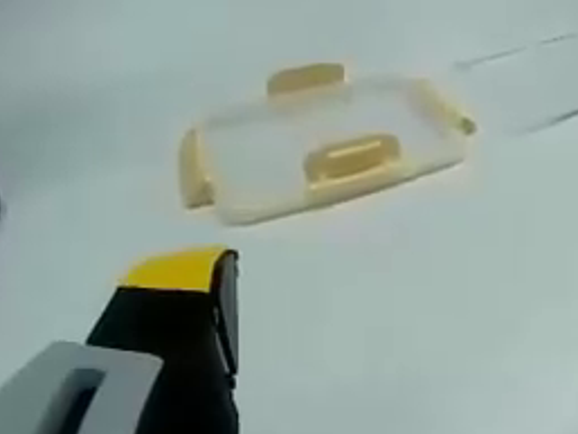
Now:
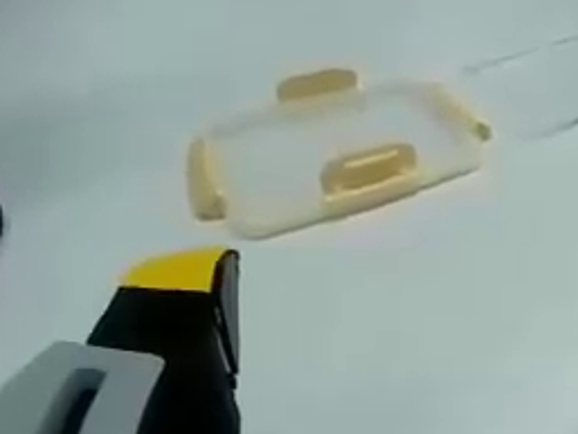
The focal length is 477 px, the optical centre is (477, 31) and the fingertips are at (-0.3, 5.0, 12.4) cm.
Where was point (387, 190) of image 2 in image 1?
[371, 179]
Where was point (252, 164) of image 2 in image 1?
[242, 156]
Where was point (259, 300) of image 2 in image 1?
[253, 293]
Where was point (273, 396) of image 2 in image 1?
[267, 388]
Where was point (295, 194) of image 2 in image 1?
[283, 185]
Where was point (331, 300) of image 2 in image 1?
[313, 285]
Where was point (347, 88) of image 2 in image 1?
[335, 82]
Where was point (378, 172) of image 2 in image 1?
[361, 162]
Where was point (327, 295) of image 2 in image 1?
[309, 281]
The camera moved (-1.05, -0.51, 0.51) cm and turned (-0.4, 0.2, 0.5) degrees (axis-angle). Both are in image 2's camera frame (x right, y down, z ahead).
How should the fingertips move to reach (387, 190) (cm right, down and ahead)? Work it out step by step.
Match in image 1: (371, 179)
Lens distortion: too large to triangulate
Depth: about 26.6 cm
Right of the camera: about -5.3 cm
Down from the camera: about 9.3 cm
From the fingertips = (right, down, depth) - fingertips = (-5.3, 9.3, 26.6) - (-0.3, 5.0, 12.4) = (-5.0, 4.3, 14.2) cm
Would the fingertips close on that exact spot? no
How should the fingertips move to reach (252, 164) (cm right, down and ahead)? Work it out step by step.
Match in image 1: (242, 156)
Lens distortion: too large to triangulate
Depth: about 27.7 cm
Right of the camera: about -14.6 cm
Down from the camera: about 8.7 cm
From the fingertips = (right, down, depth) - fingertips = (-14.6, 8.7, 27.7) - (-0.3, 5.0, 12.4) = (-14.3, 3.7, 15.3) cm
Would the fingertips close on that exact spot? no
